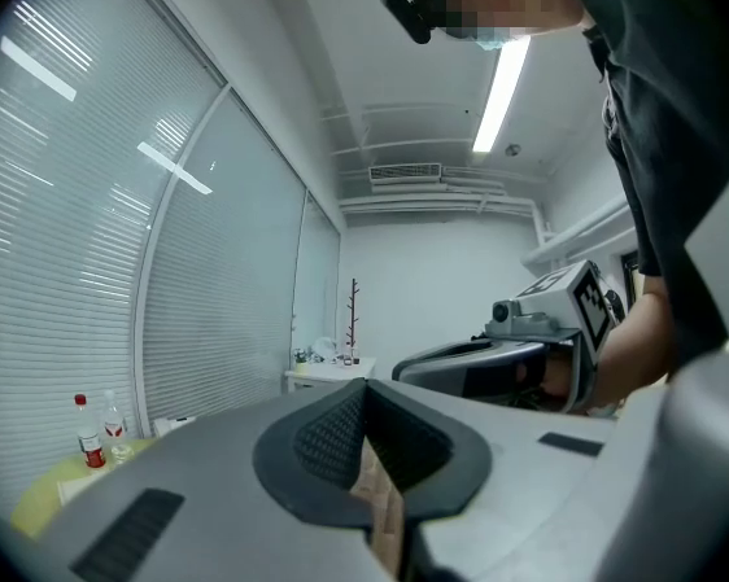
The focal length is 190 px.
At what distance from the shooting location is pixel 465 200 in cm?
240.3

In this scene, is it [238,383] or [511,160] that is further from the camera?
[511,160]

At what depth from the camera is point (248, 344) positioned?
1.050 m

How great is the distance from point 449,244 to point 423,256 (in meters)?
0.442

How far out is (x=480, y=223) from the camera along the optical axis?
2688mm

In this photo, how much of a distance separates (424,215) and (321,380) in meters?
2.685

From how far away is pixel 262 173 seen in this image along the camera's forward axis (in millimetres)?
1096

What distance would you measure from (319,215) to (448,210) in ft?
6.603

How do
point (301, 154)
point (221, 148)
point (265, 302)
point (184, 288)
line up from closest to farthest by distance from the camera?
1. point (184, 288)
2. point (221, 148)
3. point (265, 302)
4. point (301, 154)

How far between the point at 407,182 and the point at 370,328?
6.718ft

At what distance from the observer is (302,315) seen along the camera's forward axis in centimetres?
172.3

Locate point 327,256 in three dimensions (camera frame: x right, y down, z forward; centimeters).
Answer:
(-45.0, -42.6, 232.6)

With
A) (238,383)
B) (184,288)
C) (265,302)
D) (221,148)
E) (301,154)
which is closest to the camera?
(184,288)

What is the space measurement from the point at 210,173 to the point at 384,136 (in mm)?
2270

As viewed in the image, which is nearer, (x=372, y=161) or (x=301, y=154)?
(x=301, y=154)

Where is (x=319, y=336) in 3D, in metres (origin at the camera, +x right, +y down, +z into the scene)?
(-0.487, 0.498, 2.077)

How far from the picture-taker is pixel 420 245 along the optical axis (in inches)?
108.93

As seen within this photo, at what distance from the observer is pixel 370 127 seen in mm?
2020

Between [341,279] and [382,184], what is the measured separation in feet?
4.733

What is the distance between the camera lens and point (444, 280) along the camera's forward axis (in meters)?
2.620

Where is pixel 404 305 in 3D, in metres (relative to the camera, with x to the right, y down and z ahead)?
(0.541, 0.197, 2.639)

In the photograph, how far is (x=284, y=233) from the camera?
4.653 feet
